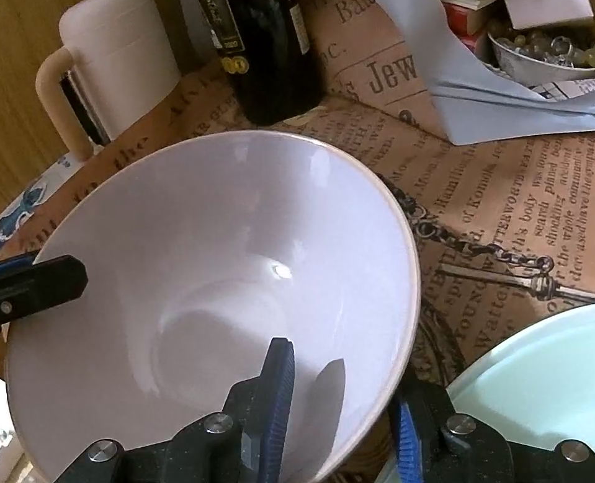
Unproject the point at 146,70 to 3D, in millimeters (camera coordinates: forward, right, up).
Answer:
(269, -122, 136)

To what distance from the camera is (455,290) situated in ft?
0.528

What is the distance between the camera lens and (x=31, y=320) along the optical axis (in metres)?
0.133

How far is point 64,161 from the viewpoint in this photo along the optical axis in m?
0.292

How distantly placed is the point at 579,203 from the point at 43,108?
1.351 feet

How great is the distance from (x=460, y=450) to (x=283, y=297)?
4.53 inches

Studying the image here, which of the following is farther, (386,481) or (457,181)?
(457,181)

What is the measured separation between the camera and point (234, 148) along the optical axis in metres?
0.165

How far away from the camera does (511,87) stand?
236 millimetres

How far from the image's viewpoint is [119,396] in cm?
14.5

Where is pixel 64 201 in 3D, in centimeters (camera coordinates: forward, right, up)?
(26.3, -18.5, 3.4)

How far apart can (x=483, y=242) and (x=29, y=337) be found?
213 millimetres

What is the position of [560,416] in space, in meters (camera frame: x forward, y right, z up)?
(0.101, 0.091, -0.061)

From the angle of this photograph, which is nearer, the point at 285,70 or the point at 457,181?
the point at 457,181

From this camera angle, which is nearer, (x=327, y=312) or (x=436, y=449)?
(x=436, y=449)

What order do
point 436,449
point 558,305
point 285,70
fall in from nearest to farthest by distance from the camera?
point 436,449 → point 558,305 → point 285,70

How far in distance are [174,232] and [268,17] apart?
169mm

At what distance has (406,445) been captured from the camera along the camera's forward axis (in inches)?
3.07

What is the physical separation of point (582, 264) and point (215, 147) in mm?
185

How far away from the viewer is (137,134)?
0.940 ft

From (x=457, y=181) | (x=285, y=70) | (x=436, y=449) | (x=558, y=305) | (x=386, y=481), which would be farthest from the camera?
(x=285, y=70)

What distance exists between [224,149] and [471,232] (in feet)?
0.415

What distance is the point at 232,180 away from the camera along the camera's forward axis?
0.562 feet
